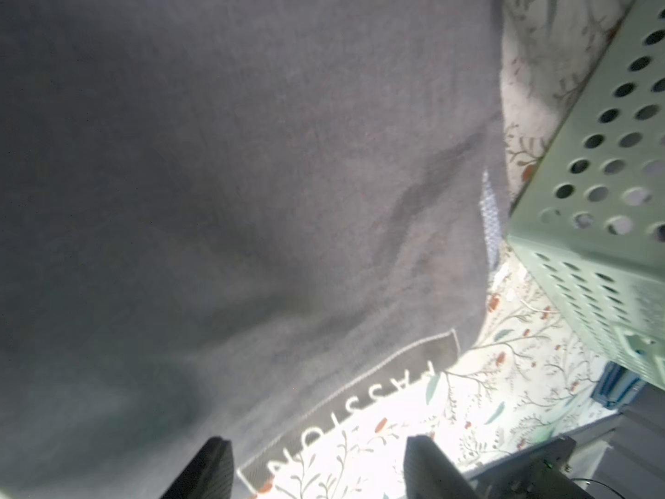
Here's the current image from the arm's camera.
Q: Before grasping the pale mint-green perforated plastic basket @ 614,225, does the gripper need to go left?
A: No.
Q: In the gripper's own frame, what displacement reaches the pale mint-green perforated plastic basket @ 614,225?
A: Right 0.136 m, up 0.044 m, forward 0.072 m.
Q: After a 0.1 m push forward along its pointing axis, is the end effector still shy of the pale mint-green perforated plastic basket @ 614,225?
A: No.
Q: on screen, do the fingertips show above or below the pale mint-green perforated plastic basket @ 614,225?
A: Below.
